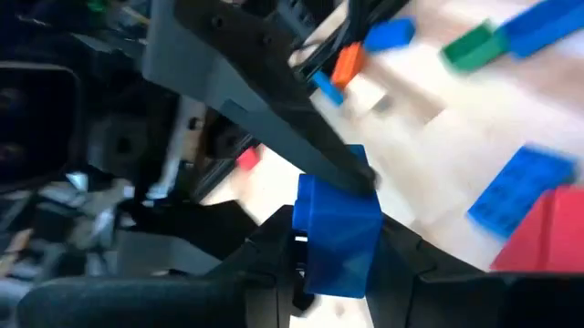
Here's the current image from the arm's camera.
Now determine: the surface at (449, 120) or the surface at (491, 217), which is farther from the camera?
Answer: surface at (449, 120)
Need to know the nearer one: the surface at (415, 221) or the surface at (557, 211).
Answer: surface at (557, 211)
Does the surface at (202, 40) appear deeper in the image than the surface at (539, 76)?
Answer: no
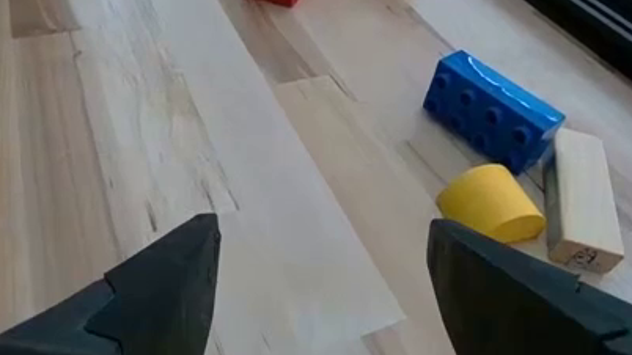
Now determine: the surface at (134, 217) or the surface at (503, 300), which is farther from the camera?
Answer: surface at (134, 217)
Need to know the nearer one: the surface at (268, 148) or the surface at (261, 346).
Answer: surface at (261, 346)
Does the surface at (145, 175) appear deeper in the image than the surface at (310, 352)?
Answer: yes
